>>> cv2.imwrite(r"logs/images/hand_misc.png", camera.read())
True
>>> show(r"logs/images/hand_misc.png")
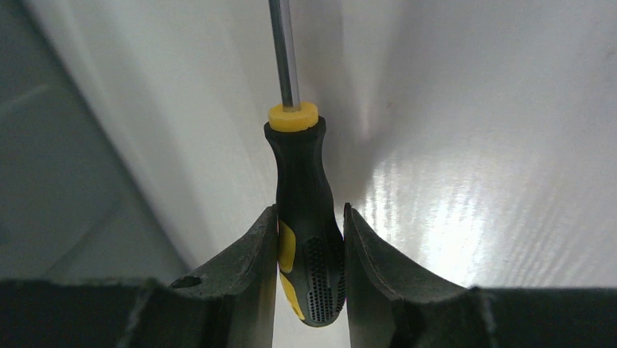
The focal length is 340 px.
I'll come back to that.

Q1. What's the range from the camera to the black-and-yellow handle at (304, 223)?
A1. 12.7cm.

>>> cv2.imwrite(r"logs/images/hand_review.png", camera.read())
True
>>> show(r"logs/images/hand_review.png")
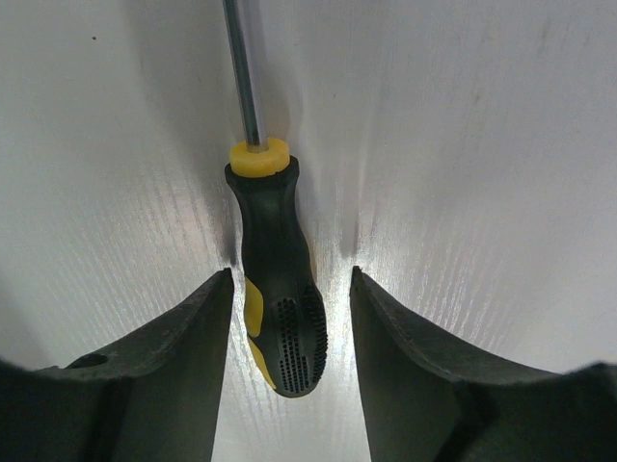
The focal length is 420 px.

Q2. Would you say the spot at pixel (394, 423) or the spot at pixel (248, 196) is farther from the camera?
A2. The spot at pixel (248, 196).

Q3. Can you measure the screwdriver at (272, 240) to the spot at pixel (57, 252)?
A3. 8.3cm.

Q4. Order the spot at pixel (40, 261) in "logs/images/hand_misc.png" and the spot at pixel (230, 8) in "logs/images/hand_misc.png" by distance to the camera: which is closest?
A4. The spot at pixel (230, 8) in "logs/images/hand_misc.png".

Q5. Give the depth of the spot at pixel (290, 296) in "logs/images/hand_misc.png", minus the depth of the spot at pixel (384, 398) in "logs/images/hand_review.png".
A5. 5.4cm.

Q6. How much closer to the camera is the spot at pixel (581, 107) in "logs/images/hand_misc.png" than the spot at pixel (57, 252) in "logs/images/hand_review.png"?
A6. 4.2cm.

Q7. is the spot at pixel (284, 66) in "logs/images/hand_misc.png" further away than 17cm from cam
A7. Nope.

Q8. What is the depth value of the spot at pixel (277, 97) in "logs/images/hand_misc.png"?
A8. 13.5cm.

